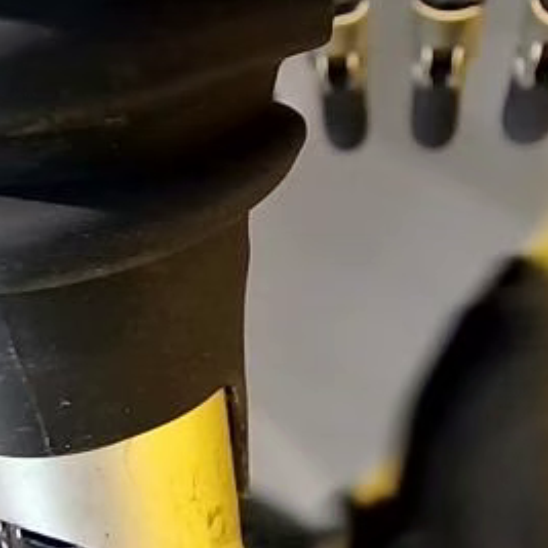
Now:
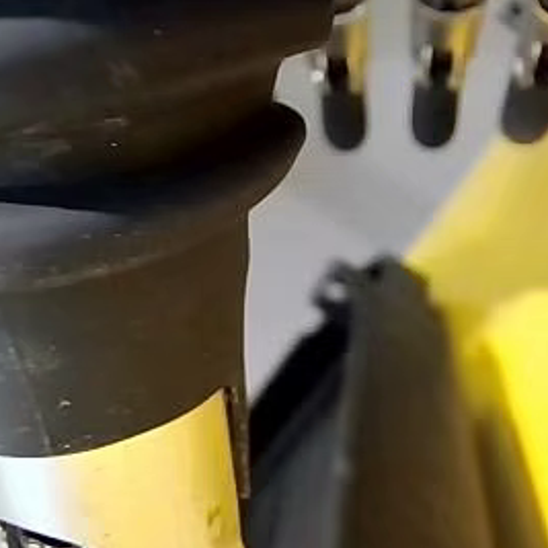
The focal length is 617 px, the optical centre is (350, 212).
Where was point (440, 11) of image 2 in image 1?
on the gripper
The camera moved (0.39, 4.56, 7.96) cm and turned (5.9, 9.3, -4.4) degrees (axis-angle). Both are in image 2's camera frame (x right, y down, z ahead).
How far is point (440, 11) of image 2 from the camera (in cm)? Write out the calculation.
Match in image 1: it moves with the camera, so can't triangulate
Depth ≈ 13.6 cm
